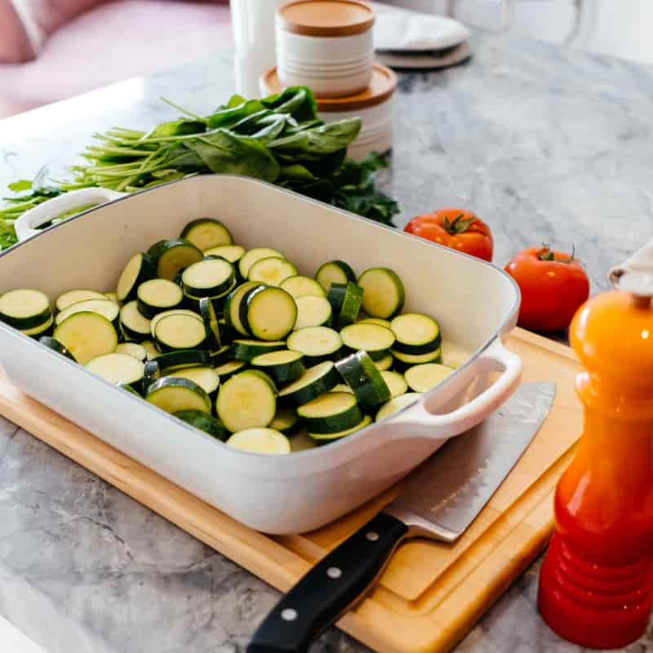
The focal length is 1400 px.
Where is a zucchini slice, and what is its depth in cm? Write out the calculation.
Location: (178, 395)
Endpoints: (146, 390), (210, 401)
Span in pixels = √((210 − 146)² + (401 − 390)²) = 65 px
Real span ≈ 4.4 cm
Depth = focal length × real span / span in pixels = 1400 × 4.4 / 65 = 94.8 cm
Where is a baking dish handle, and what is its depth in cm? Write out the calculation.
Location: (479, 402)
Endpoints: (428, 434), (521, 359)
Span in pixels = √((521 − 428)² + (434 − 359)²) = 119 px
Real span ≈ 7.4 cm
Depth = focal length × real span / span in pixels = 1400 × 7.4 / 119 = 87.1 cm
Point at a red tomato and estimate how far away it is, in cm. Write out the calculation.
Location: (455, 231)
Endpoints: (411, 219), (493, 242)
Span in pixels = √((493 − 411)² + (242 − 219)²) = 85 px
Real span ≈ 7.5 cm
Depth = focal length × real span / span in pixels = 1400 × 7.5 / 85 = 123.5 cm
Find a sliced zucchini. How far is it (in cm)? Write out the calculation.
Location: (86, 335)
Endpoints: (55, 330), (117, 340)
Span in pixels = √((117 − 55)² + (340 − 330)²) = 63 px
Real span ≈ 4.6 cm
Depth = focal length × real span / span in pixels = 1400 × 4.6 / 63 = 102.2 cm
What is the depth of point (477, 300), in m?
1.032
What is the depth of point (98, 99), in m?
1.640
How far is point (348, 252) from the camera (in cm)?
112.0
